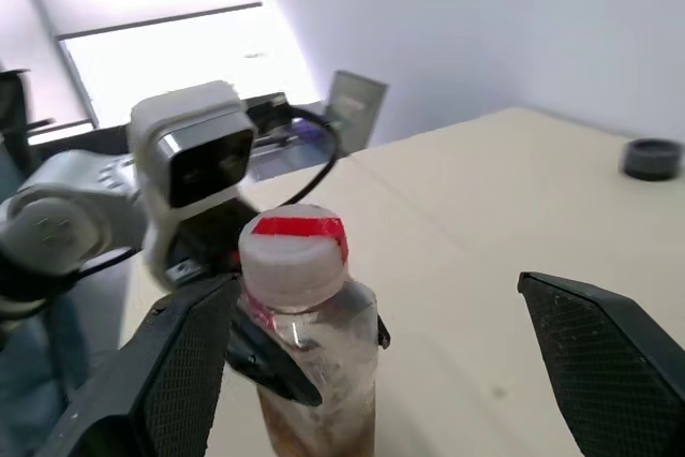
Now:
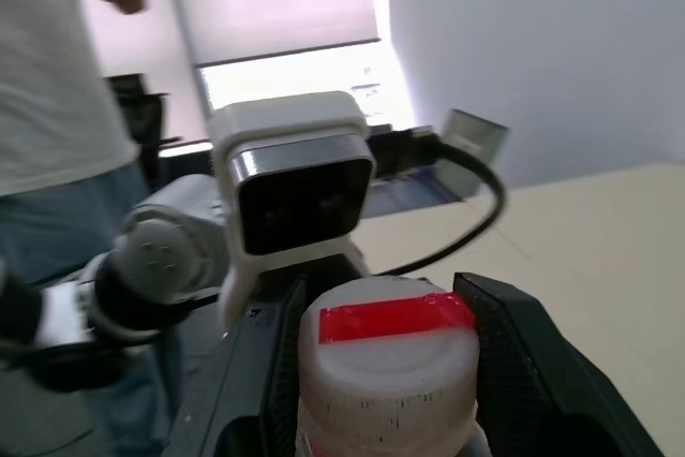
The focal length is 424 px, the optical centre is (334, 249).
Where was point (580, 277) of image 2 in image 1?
[444, 206]
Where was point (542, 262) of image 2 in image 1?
[414, 198]
